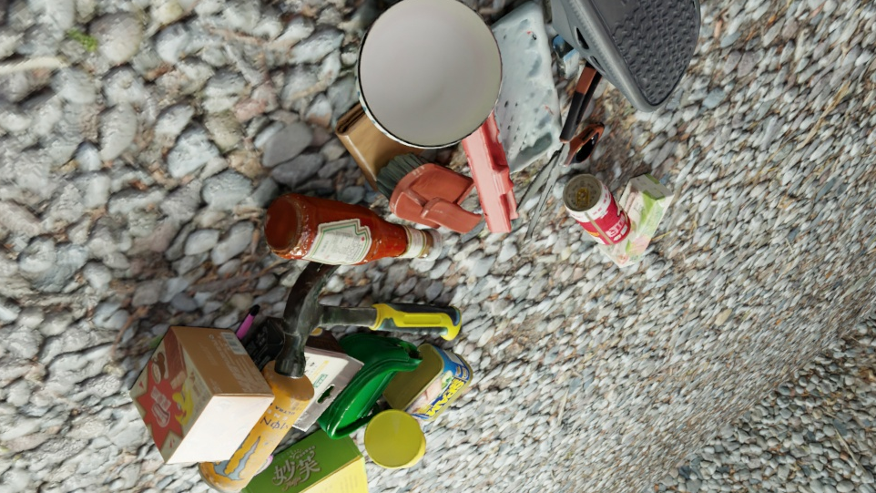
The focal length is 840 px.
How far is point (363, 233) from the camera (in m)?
0.769
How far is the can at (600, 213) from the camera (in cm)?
105.0
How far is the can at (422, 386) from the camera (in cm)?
111.8
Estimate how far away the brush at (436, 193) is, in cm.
79.2
